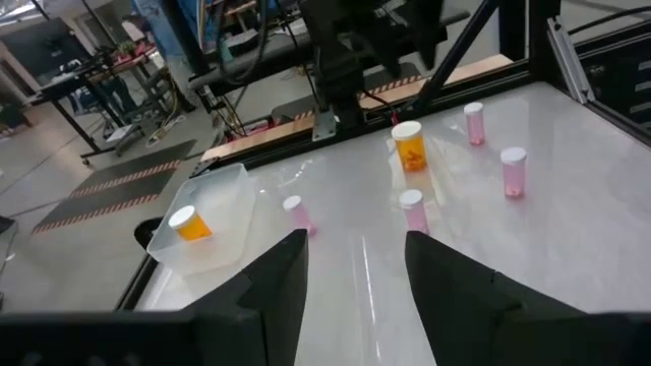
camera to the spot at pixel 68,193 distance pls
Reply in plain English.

Roughly 3.46 metres from the viewpoint.

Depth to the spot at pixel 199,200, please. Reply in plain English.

About 0.61 metres from the camera.

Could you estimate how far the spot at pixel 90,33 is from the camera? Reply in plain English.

Around 3.90 metres.

